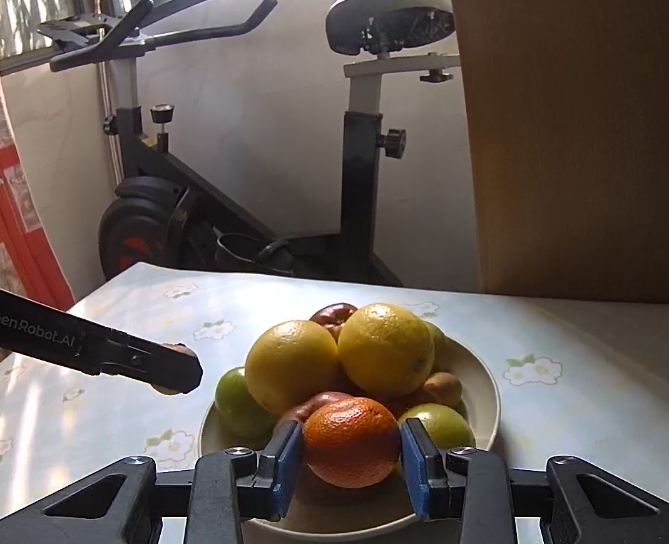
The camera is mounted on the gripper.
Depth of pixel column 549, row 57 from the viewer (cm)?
33.7 cm.

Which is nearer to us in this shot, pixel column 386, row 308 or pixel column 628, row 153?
It's pixel column 386, row 308.

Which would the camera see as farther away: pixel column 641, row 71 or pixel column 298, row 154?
Pixel column 298, row 154 lies farther out.

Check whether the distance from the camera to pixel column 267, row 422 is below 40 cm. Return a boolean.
True

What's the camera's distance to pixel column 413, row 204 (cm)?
Looks like 109.8 cm.

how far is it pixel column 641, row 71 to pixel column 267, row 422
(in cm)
Estimated: 40.4 cm.

